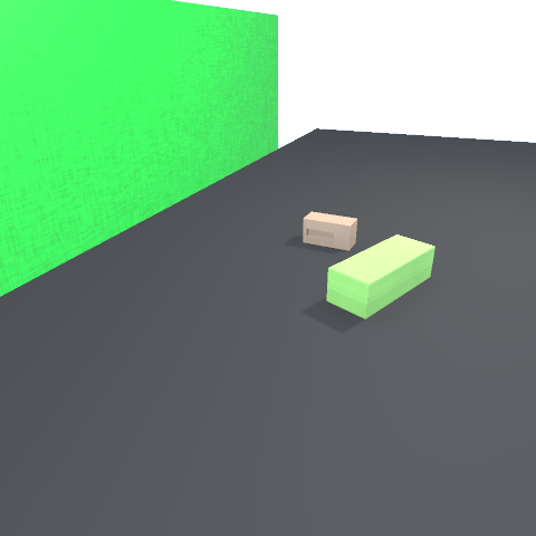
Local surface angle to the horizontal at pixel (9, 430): 0 deg
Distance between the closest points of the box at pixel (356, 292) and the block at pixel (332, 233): 75 mm
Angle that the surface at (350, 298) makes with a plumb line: 0 deg
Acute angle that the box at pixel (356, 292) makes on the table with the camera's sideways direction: 43 deg
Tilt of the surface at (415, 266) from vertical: 0 deg
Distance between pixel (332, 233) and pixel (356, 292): 207 mm
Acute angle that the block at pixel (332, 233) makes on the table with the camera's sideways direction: 27 deg
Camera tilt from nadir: 64 deg
